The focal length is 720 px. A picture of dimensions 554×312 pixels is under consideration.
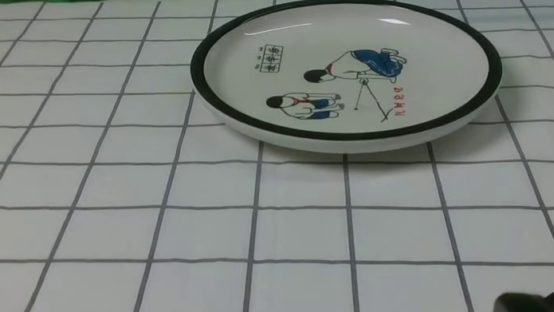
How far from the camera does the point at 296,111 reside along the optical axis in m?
0.431

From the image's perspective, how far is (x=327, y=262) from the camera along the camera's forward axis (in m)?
0.332

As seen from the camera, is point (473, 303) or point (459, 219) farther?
point (459, 219)

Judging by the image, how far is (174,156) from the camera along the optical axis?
1.339 ft

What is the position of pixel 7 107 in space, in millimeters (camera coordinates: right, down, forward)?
(-172, -31, 460)

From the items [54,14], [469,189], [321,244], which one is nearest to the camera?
[321,244]

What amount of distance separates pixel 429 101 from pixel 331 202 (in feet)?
0.350

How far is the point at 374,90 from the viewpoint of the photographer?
450 mm

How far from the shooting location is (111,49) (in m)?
0.524

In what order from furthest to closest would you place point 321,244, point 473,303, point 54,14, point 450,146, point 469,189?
point 54,14 → point 450,146 → point 469,189 → point 321,244 → point 473,303

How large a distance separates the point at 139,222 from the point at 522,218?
0.189 metres

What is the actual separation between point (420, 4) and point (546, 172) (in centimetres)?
22.9

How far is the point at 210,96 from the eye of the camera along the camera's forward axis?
416 mm

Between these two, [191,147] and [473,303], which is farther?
[191,147]

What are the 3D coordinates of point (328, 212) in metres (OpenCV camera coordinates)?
(0.026, 0.029, 0.362)

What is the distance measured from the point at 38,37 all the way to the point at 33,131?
5.35 inches

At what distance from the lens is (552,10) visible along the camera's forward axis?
55.2 centimetres

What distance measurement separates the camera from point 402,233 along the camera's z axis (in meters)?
0.347

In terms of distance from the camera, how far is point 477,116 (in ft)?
1.422

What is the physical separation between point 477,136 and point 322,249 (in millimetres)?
132

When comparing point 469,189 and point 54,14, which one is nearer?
point 469,189

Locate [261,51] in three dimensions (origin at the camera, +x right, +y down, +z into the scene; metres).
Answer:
(-0.011, -0.072, 0.495)

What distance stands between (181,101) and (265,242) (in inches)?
5.78
